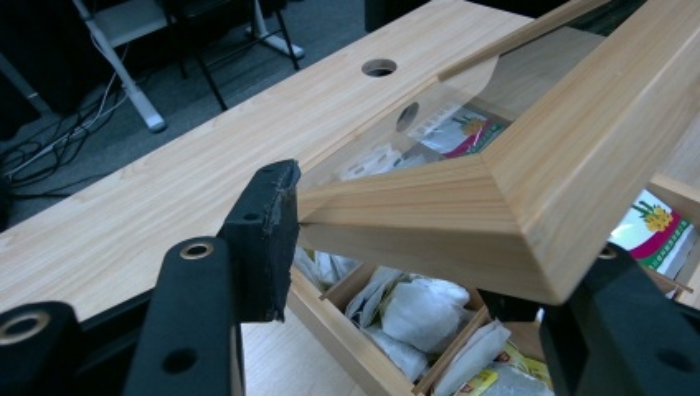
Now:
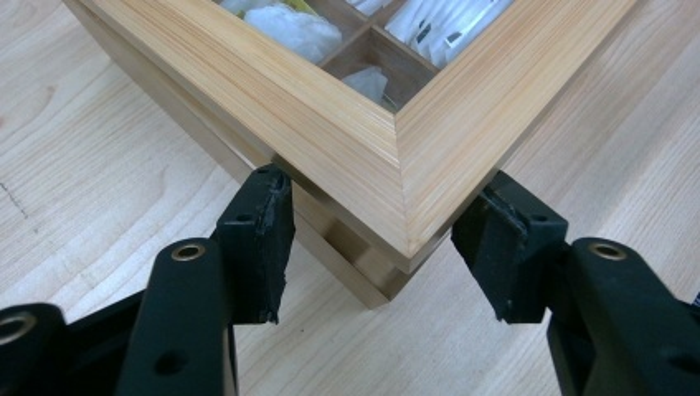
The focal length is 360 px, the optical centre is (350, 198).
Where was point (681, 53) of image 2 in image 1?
out of view
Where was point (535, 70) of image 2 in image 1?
hidden
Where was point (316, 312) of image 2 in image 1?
out of view
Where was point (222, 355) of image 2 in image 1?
on the gripper
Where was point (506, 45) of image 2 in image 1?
hidden
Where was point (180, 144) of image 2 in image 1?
[323, 363]
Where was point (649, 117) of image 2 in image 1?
out of view
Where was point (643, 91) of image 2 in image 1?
out of view
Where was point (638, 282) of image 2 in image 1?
on the gripper
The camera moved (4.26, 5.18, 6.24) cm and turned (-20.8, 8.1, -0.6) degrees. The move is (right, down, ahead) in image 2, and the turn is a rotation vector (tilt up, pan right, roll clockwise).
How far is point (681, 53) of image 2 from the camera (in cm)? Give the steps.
Same point in image 1: out of view, so can't triangulate
Estimated depth ≈ 24.4 cm
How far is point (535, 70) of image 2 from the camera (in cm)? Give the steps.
Same point in image 1: hidden, so can't triangulate
Estimated depth ≈ 9.3 cm
